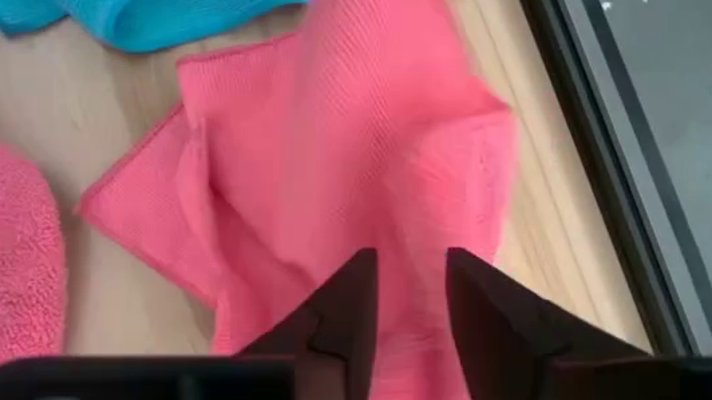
<question>How far is it from the spot at <80, 193> over to the spot at <269, 170>?
A: 5.5 cm
B: 9.8 cm</question>
<answer>B</answer>
<question>Find the distance between the spot at <80, 193> and the camera.
A: 9.3 cm
B: 23.4 cm
C: 14.7 cm</question>
<answer>B</answer>
<question>I'm trying to tell which is farther from the camera, the spot at <363, 319> or the spot at <109, 84>.
A: the spot at <109, 84>
B: the spot at <363, 319></question>
<answer>A</answer>
<question>What's the camera's distance to the spot at <269, 170>?
A: 7.0 cm
B: 23.6 cm
C: 12.8 cm</question>
<answer>B</answer>
